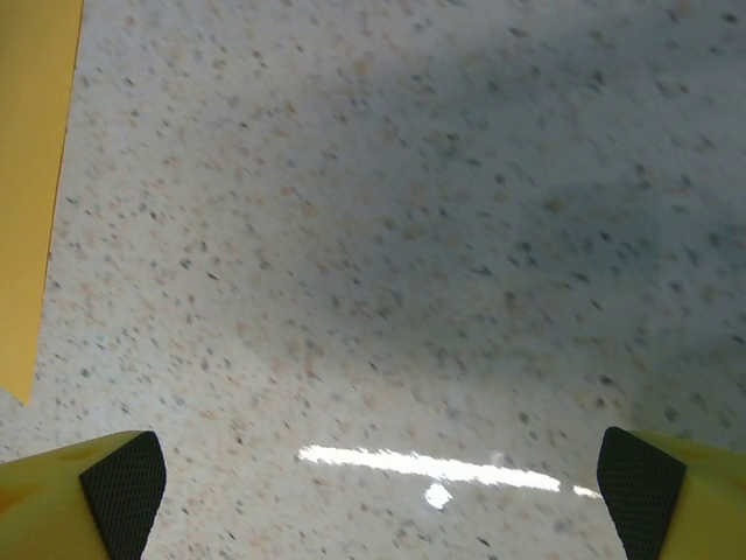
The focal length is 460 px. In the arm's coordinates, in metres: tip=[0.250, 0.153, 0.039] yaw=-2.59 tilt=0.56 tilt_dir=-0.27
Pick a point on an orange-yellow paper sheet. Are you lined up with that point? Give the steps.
Orange-yellow paper sheet: at (40, 29)
Spot straight below the gripper: (428, 406)
Offset right in the image ≈ -0.148 m
Offset up in the image ≈ 0.128 m
Image right, in the arm's axes = (cos(yaw), sin(yaw)) = (cos(-2.59), sin(-2.59)) = (-0.852, -0.524)
Image up, in the arm's axes = (-sin(yaw), cos(yaw)) = (0.524, -0.852)
Move = offset right × image right + offset up × image up = -0.148 × (-0.852, -0.524) + 0.128 × (0.524, -0.852) = (0.193, -0.032) m
New position = tip + move = (0.250, 0.153) + (0.193, -0.032) = (0.443, 0.121) m
Distance to move = √(0.193² + (-0.032)²) = 0.196 m
Lined up (within 0.02 m)? 0.196 ≥ 0.02, so no
